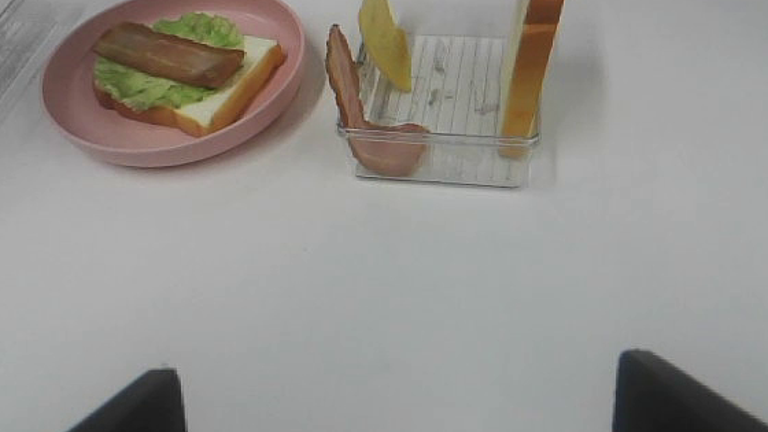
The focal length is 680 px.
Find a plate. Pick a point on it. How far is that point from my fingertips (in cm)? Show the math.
Where the fingertips would meet: at (390, 406), depth ≈ 12.0 cm
Plate: at (120, 140), depth ≈ 51.7 cm
Forward = object depth − fingertip depth = 51.7 − 12.0 = 39.7 cm
Right of the fingertips ≈ -20.2 cm
Down from the fingertips ≈ -9.7 cm
Distance = √(forward² + right² + down²) = √(39.7² + (-20.2)² + (-9.7)²) = 45.6 cm
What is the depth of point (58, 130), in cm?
48.9
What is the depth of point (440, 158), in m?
0.459
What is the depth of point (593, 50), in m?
0.563
